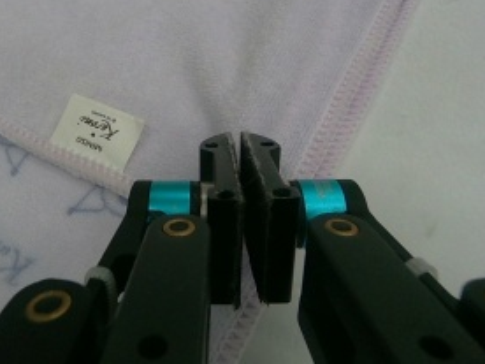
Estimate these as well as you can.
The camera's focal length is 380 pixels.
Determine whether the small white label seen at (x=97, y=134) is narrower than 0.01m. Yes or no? no
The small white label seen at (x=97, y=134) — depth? 5in
